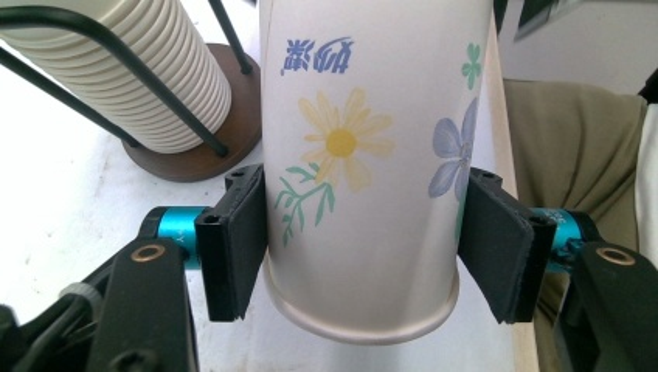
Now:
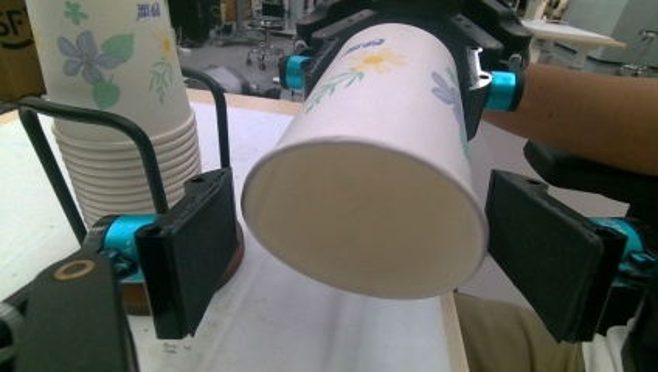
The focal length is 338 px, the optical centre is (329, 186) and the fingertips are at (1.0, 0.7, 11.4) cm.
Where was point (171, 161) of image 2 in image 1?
[148, 35]
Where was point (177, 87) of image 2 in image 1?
out of view
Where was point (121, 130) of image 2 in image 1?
[68, 29]
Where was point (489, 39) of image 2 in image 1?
out of view
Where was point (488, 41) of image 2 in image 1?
out of view
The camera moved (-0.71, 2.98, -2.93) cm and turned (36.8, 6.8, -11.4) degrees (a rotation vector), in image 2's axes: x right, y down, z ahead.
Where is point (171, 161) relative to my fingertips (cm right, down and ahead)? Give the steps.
In image 1: (148, 35)
Lens distortion: small
With the camera's turn undone = (148, 35) rotated by (-36.8, -6.8, 11.4) degrees = (125, 223)
Parallax in y = 223 − 161 = 62 px
Pixels from centre = 223 − 186 = 37 px
Depth = (focal length × move down − pixels from centre × move ahead) ÷ parallax = (338 × 2.98 − 37 × (-2.93)) ÷ 62 = (1007.24 − (-108.41)) ÷ 62 = 1115.65 ÷ 62 = 18.0 cm
Right of the camera = (x − centre x) × depth ÷ focal length = (171 − 329) × 18.0 ÷ 338 = -8.4 cm
Down from the camera = (y − centre y) × depth ÷ focal length = (161 − 186) × 18.0 ÷ 338 = -1.3 cm
Offset = (right, down, depth) − fingertips = (-8.4, -1.3, 18.0) − (1.0, 0.7, 11.4) = (-9.4, -2.0, 6.6) cm
Would closing now pinch that exact spot? no
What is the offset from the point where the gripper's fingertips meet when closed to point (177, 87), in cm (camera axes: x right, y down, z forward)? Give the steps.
In image 1: out of view, so can't triangulate
Depth ≈ 18.6 cm
Right of the camera = (x − centre x) × depth ÷ focal length = (177 − 329) × 18.6 ÷ 338 = -8.4 cm
Down from the camera = (y − centre y) × depth ÷ focal length = (87 − 186) × 18.6 ÷ 338 = -5.4 cm
Offset = (right, down, depth) − fingertips = (-8.4, -5.4, 18.6) − (1.0, 0.7, 11.4) = (-9.4, -6.1, 7.2) cm
Would closing now pinch that exact spot? no
